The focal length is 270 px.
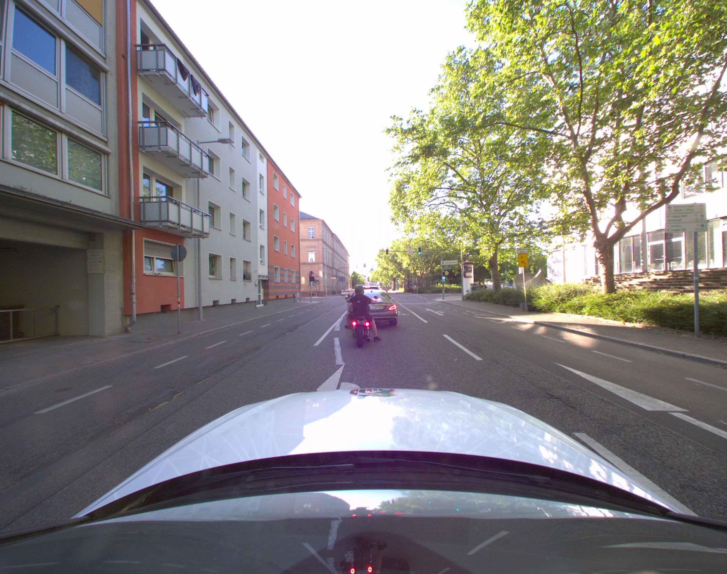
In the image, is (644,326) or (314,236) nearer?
(644,326)

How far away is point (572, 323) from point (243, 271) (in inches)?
702

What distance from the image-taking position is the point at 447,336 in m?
8.32

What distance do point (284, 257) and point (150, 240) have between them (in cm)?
1593

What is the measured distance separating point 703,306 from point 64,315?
1956 centimetres

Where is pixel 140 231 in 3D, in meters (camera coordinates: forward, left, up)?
(10.02, 8.42, 1.95)

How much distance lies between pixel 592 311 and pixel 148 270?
704 inches

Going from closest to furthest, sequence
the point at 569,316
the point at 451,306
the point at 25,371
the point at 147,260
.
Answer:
the point at 25,371, the point at 147,260, the point at 569,316, the point at 451,306

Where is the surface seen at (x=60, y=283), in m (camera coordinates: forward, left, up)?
(9.07, 10.27, 0.07)

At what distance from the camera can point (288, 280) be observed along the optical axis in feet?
90.1

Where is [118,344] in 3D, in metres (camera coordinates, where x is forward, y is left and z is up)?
(8.03, 7.39, -1.72)

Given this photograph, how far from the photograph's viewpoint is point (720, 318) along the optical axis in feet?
23.1

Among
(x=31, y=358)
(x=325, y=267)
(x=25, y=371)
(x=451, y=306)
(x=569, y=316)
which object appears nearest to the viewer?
(x=25, y=371)

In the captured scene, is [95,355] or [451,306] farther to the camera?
[451,306]

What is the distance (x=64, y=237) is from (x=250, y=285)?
1090 centimetres

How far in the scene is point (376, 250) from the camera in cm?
7556

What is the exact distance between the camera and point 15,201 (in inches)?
243

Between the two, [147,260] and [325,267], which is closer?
[147,260]

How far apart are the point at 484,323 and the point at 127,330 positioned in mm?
13333

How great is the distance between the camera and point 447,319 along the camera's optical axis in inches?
499

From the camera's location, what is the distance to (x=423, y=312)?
16.2 metres

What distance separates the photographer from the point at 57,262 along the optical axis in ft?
29.8

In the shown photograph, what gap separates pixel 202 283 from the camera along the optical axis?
13.7 meters
